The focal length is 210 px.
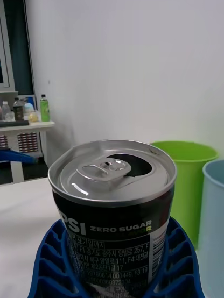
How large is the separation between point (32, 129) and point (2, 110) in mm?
315

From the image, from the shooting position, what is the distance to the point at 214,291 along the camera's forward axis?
35.2 cm

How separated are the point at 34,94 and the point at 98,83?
2.571 metres

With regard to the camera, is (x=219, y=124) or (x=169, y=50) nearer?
(x=219, y=124)

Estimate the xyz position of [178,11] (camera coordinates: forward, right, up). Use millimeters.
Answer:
(548, 176, 362)

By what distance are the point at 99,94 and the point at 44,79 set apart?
5.354 ft

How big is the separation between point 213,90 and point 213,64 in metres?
0.059

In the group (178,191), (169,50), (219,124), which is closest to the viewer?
(178,191)

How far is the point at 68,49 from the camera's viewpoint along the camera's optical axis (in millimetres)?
1486

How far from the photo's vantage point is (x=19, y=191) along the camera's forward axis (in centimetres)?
78.0

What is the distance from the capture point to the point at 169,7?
0.576 meters

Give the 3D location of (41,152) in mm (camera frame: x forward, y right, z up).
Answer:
(3469, -1147, -57)

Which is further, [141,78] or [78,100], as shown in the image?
[78,100]

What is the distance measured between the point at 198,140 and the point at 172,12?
35.5 centimetres

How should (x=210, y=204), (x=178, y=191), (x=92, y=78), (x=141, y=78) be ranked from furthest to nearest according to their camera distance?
1. (x=92, y=78)
2. (x=141, y=78)
3. (x=178, y=191)
4. (x=210, y=204)

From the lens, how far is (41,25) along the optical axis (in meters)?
2.203

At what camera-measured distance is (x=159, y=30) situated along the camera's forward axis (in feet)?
2.059

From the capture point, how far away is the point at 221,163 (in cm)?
40.8

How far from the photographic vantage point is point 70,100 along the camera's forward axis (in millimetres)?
1607

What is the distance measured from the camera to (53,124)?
1594 millimetres

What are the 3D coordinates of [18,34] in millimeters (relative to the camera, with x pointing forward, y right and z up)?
(3259, -1437, 1765)

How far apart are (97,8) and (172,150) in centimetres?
82.9

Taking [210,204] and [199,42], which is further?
[199,42]
